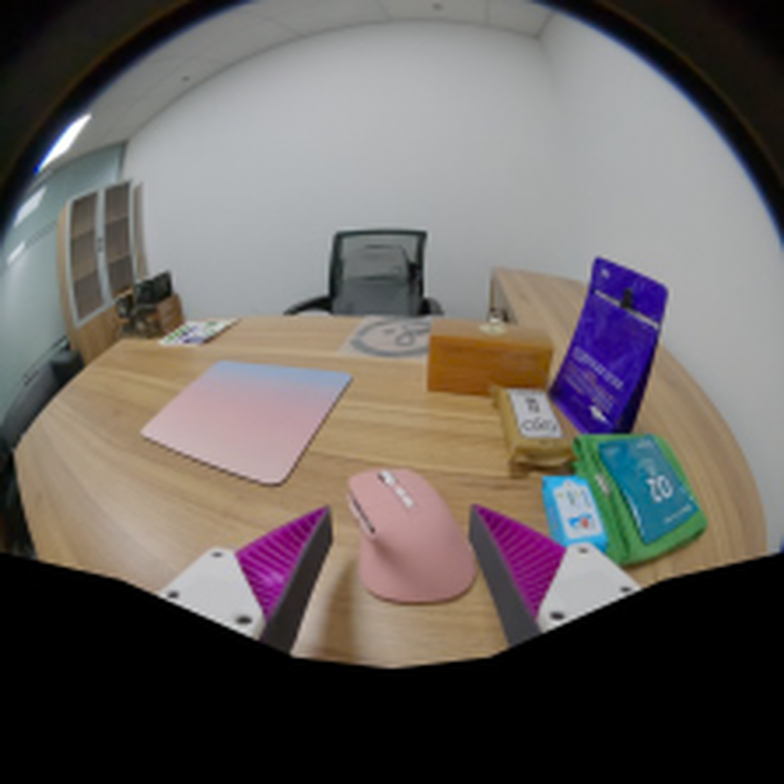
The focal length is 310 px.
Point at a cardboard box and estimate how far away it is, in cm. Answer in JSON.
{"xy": [491, 355], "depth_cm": 34.5}
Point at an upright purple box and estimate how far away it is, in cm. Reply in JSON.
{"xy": [617, 341], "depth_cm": 25.7}
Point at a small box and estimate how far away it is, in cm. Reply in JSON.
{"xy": [537, 425], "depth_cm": 26.9}
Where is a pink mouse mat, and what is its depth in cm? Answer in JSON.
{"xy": [246, 414], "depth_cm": 34.9}
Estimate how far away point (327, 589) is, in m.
0.177
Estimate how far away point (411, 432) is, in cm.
32.3
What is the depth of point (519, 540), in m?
0.108
